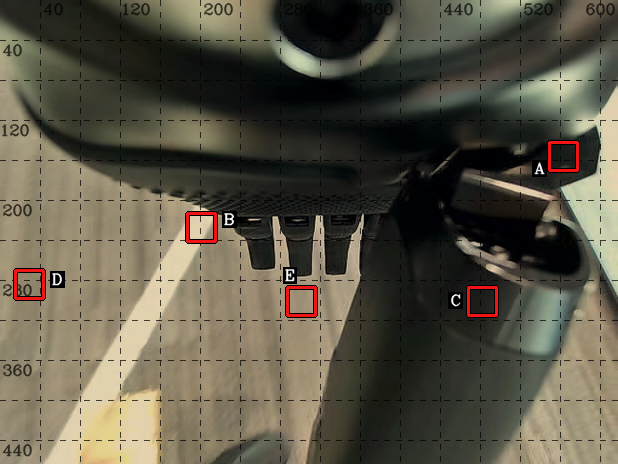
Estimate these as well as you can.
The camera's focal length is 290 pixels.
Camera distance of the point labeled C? 60mm.
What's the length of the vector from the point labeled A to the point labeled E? 571mm.
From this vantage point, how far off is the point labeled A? 63mm.
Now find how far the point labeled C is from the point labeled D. 726mm.
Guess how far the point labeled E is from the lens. 608mm.
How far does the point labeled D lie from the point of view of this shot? 520mm.
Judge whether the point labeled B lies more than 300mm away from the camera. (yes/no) Yes.
